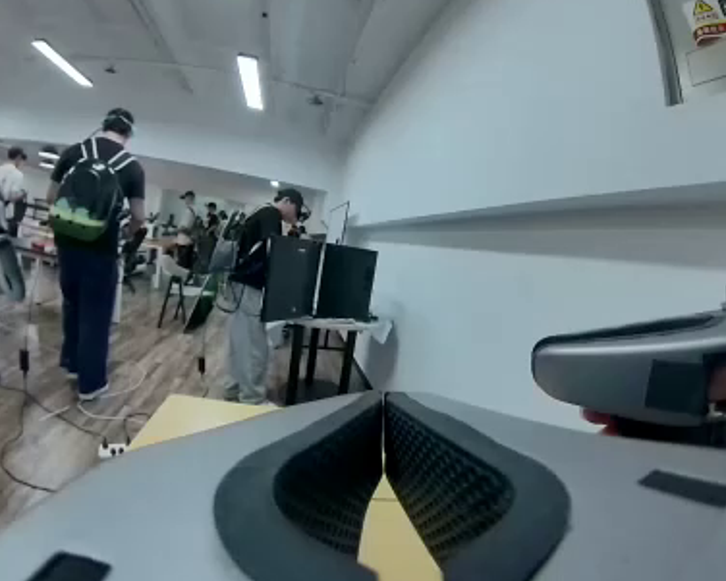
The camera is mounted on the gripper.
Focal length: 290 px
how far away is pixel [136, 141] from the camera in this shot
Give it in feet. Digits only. 12.5
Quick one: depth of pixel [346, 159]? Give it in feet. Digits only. 14.7
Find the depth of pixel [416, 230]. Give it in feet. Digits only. 6.7
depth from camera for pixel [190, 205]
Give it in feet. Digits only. 14.4
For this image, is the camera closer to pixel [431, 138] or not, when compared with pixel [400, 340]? Yes.
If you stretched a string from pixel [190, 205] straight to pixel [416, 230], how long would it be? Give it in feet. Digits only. 13.6
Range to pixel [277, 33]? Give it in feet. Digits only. 7.6
